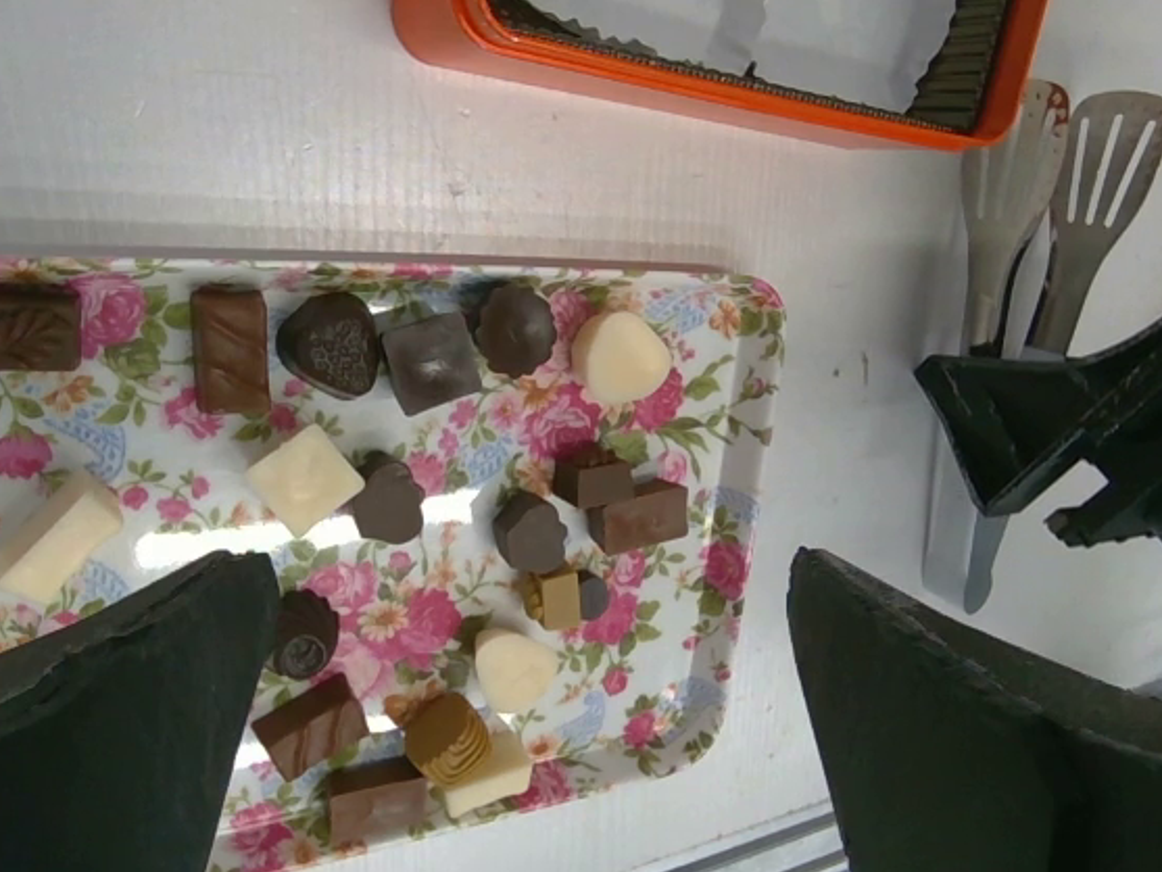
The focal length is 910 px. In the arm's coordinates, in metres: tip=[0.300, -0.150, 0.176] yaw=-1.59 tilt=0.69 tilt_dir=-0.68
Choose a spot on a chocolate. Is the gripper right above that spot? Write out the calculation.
Chocolate: at (326, 338)
Going straight down, the gripper lands at: (311, 368)
Error right in the picture ≈ 0.005 m
Error up in the picture ≈ 0.009 m
Picture right, in the arm's axes = (cos(yaw), sin(yaw)) = (cos(-1.59), sin(-1.59)) = (-0.019, -1.000)
Picture up, in the arm's axes = (-sin(yaw), cos(yaw)) = (1.000, -0.019)
Move = error right · picture right + error up · picture up = 0.005 · (-0.019, -1.000) + 0.009 · (1.000, -0.019) = (0.009, -0.005) m
Goal = tip + move = (0.300, -0.150) + (0.009, -0.005) = (0.309, -0.155) m
Distance to move = √(0.009² + (-0.005)²) = 0.010 m
Lined up (within 0.02 m)? 0.010 < 0.02, so yes
